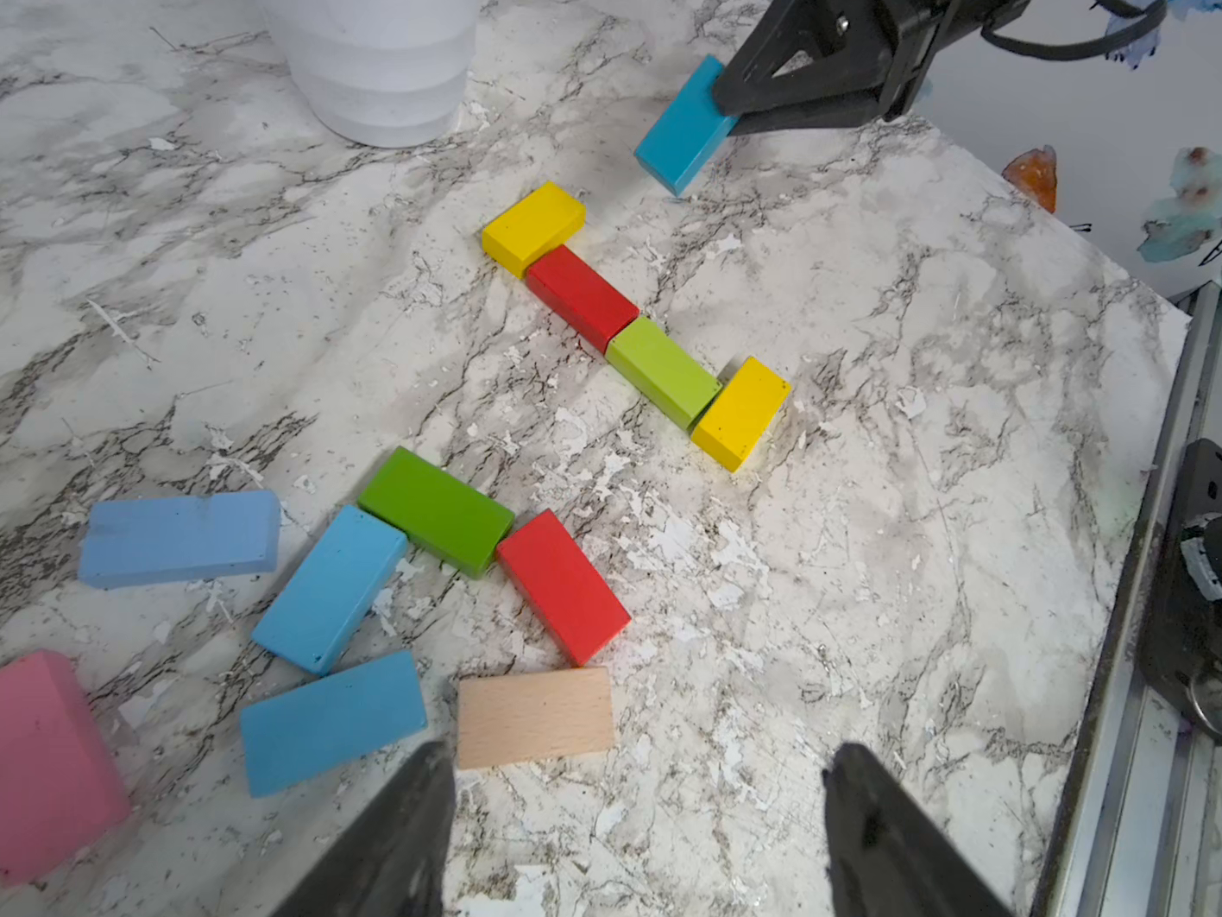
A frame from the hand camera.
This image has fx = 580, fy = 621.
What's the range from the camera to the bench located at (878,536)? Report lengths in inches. 13 in
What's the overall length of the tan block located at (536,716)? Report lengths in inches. 2 in
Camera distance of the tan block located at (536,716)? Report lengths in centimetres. 23 cm
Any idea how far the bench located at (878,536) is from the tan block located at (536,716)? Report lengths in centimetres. 20 cm
